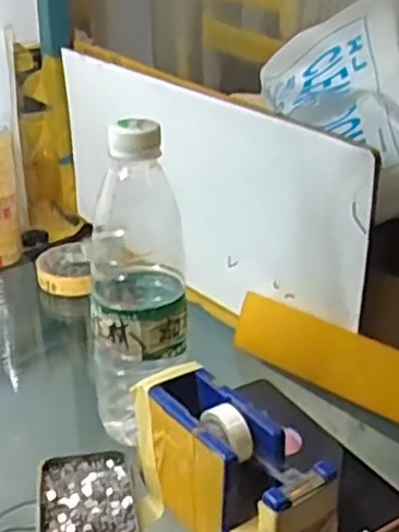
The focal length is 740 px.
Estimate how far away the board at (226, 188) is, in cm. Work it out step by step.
Edges: (63, 51), (357, 329)
True span: about 37.3 cm
Apparent span = sqrt((357 - 63)^2 + (329 - 51)^2) = 405 px
Distance from the camera = focal length * true span / apparent span = 740 * 37.3 / 405 = 68.2 cm
